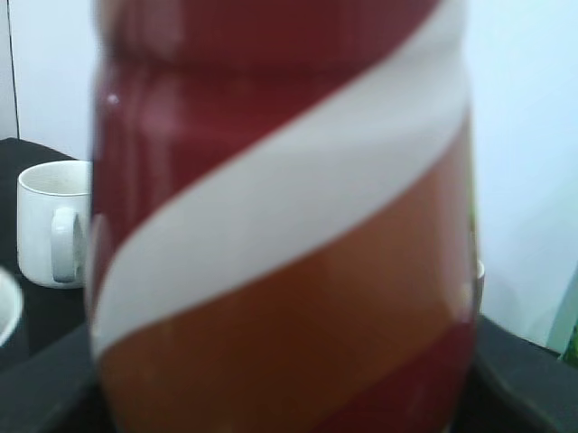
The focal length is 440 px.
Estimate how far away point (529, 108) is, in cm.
32.7
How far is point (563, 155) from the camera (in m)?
0.325
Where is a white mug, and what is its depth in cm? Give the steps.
Pixel: (65, 247)
Endpoints: (17, 222), (86, 225)
Apparent size = sqrt((86 - 17)^2 + (225 - 222)^2) = 69 px
True size ≈ 5.3 cm
Distance from the camera = focal length * true size / apparent size = 440 * 5.3 / 69 = 33.8 cm
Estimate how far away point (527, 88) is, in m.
0.325
